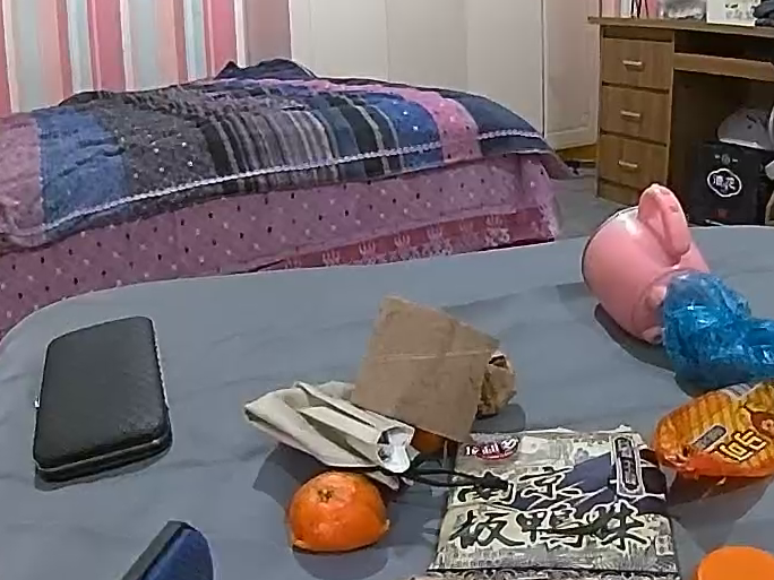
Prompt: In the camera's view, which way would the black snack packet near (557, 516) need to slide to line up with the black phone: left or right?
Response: Left.

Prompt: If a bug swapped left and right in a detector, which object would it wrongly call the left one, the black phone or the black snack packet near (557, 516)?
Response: The black snack packet.

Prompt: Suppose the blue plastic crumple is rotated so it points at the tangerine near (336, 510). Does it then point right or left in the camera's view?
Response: Left.

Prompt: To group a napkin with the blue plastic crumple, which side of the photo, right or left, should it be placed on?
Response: Right.

